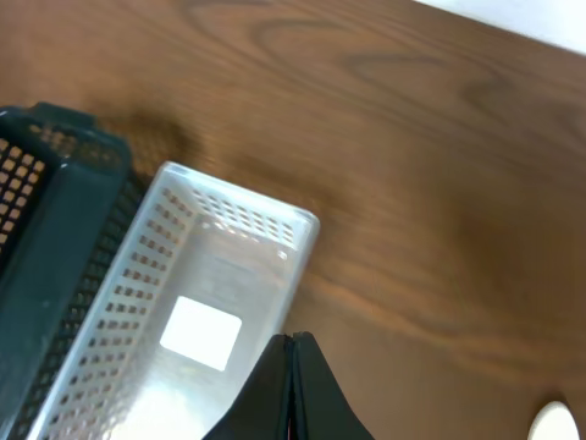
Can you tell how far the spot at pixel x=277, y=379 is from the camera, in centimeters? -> 7.0 centimeters
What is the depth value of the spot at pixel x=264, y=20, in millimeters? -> 442 millimeters
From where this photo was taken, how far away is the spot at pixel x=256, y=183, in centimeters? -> 39.2 centimeters
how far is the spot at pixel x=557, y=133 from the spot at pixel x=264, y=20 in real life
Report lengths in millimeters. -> 333 millimeters
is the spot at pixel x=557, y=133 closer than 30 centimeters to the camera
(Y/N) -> N
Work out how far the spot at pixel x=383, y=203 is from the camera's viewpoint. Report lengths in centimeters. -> 38.4 centimeters
